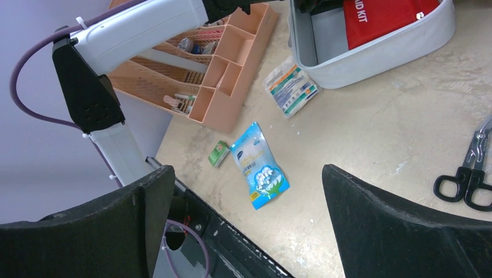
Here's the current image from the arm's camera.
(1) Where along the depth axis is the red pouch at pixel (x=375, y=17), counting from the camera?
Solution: 0.422 m
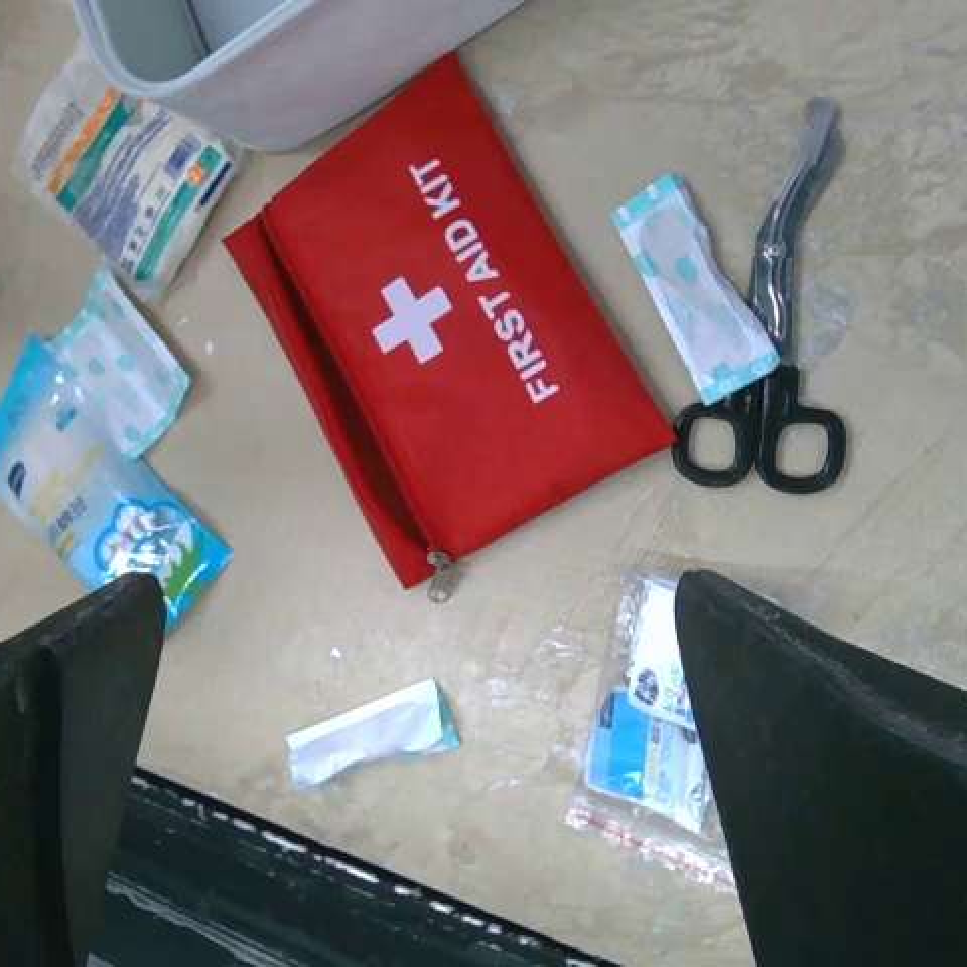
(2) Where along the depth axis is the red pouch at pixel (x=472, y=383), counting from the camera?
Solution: 0.364 m
